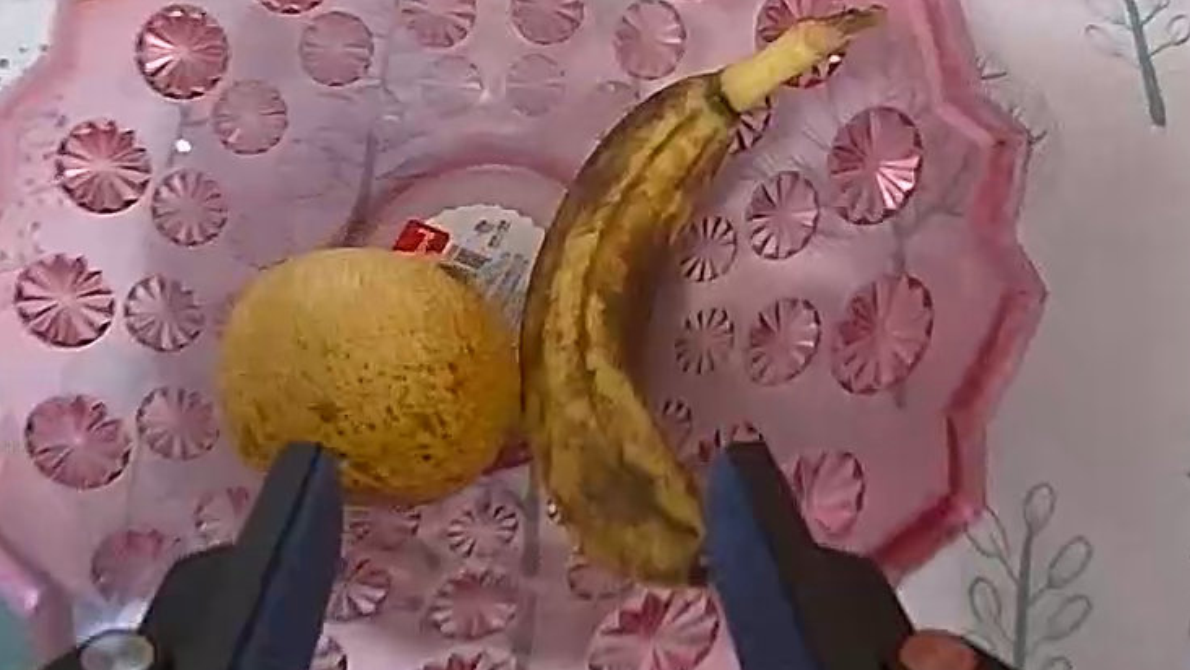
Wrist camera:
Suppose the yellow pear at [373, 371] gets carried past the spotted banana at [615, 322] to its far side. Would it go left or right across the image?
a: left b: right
b: right
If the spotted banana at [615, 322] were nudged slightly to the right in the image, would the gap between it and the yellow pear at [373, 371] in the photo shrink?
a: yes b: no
b: no
